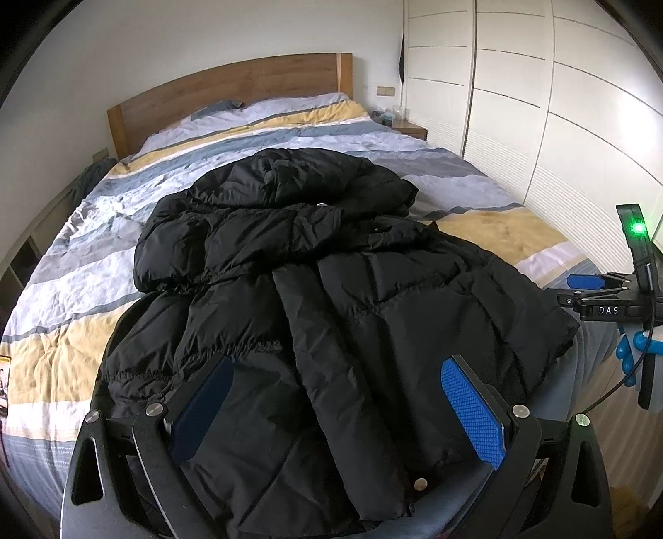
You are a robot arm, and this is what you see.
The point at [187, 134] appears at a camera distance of 1162 mm.
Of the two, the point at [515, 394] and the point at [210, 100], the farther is the point at [210, 100].
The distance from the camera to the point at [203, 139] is 1150 mm.
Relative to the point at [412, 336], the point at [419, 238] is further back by 100 mm.
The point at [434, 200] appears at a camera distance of 538 mm.
